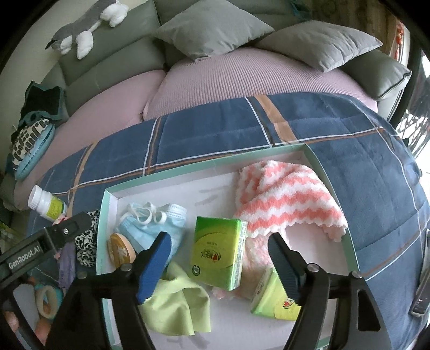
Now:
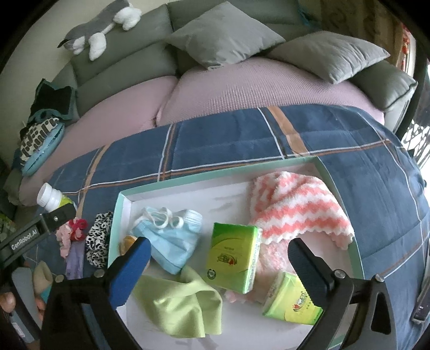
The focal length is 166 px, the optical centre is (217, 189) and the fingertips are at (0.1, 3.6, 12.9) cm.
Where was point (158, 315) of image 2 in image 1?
[146, 313]
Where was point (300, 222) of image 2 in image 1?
[288, 213]
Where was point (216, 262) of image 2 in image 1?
[200, 258]
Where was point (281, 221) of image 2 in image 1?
[267, 213]
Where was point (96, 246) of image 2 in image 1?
[85, 245]
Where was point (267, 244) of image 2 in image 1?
[253, 238]
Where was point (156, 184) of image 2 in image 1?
[140, 179]
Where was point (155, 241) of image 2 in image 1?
[140, 238]
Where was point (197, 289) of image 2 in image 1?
[183, 286]
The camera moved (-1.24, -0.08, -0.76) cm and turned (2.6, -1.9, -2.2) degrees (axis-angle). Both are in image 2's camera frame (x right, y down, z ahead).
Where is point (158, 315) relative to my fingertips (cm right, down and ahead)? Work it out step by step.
Match in image 1: (146, 313)
Lens distortion: too large to triangulate
Depth ≈ 12.6 cm
Right of the camera ≈ -6.1 cm
Down from the camera ≈ 12.8 cm
Offset = (right, down, depth) − fingertips = (-6.1, 12.8, 12.6) − (0.1, 3.6, 12.9) = (-6.2, 9.2, -0.3) cm
Would the fingertips close on that exact spot? no
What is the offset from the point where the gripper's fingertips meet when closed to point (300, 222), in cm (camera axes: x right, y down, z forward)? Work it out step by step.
Match in image 1: (288, 213)
Lens distortion: too large to triangulate
Depth ≈ 15.0 cm
Right of the camera ≈ 8.3 cm
Down from the camera ≈ 3.2 cm
Offset = (right, down, depth) − fingertips = (8.3, 3.2, 15.0) − (0.1, 3.6, 12.9) = (8.2, -0.4, 2.1) cm
Would the fingertips close on that exact spot? no
